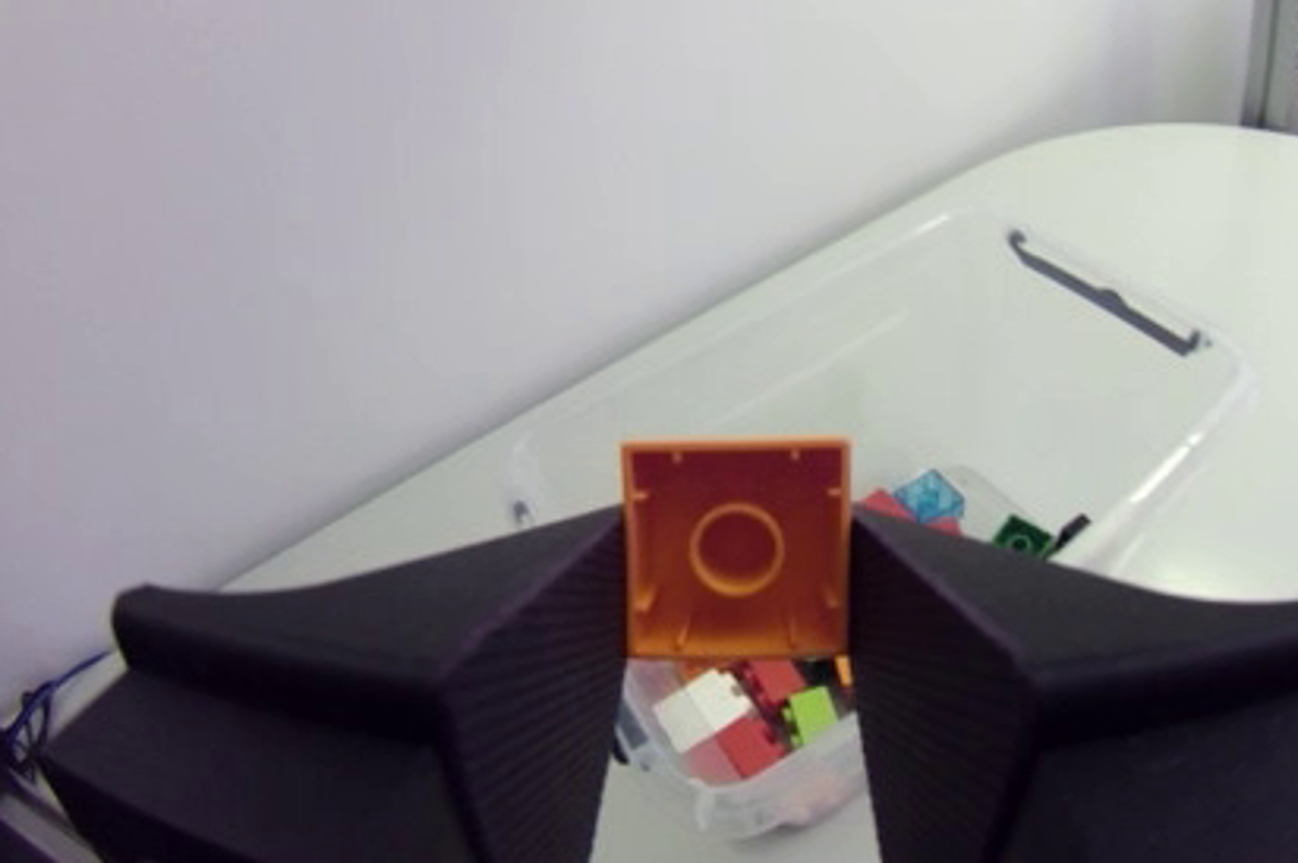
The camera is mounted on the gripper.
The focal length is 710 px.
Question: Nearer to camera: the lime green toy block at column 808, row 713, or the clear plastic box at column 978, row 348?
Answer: The lime green toy block, it seems.

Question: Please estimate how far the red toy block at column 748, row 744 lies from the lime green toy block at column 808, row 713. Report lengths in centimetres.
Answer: They're about 3.3 cm apart.

